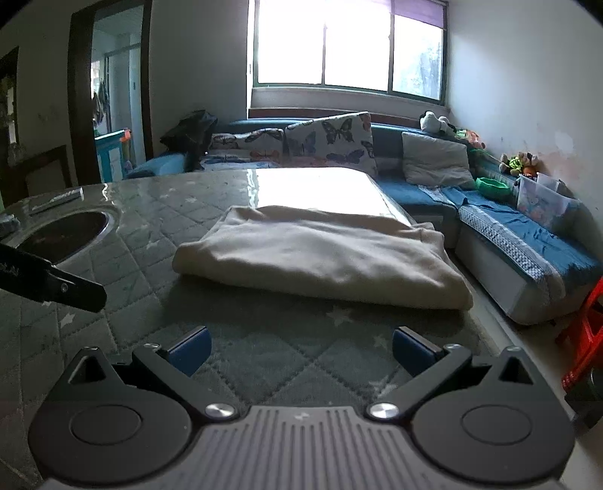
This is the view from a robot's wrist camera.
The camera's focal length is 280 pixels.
distance from the spot at pixel [91, 123] to the folded cream cloth near [320, 256] (m): 2.6
greater camera distance (the spot at pixel [109, 84], the folded cream cloth near [320, 256]): spot at pixel [109, 84]
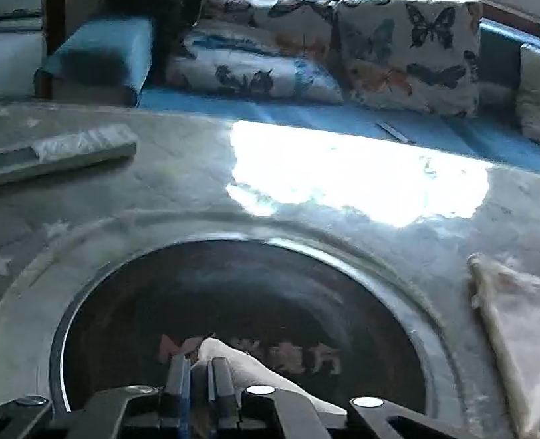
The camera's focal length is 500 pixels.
distance from the remote near [56, 163] to the spot at pixel [500, 372] (m): 0.4
greater camera distance (the remote near [56, 163], the spot at pixel [469, 189]): spot at pixel [469, 189]
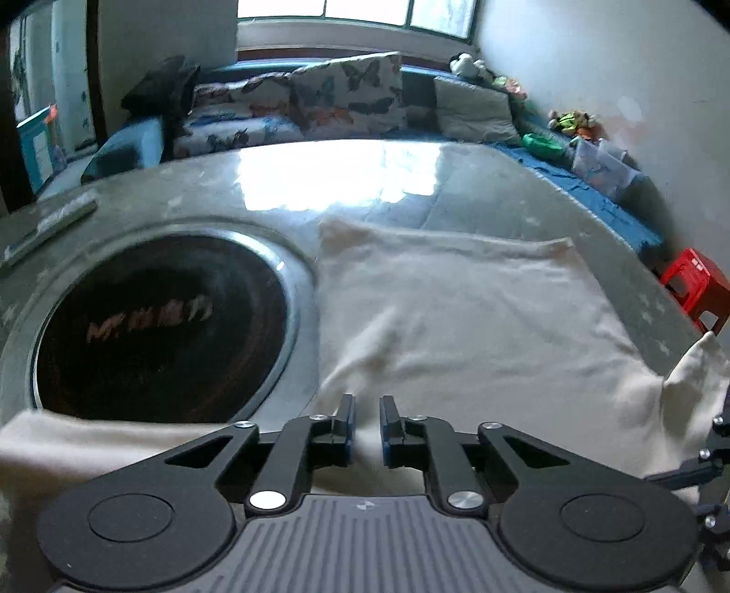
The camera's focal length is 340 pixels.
distance from the spot at pixel [310, 85] to the spot at pixel [313, 136] (m): 0.3
greater camera distance (the spot at pixel [280, 81], the white garment near [461, 311]): spot at pixel [280, 81]
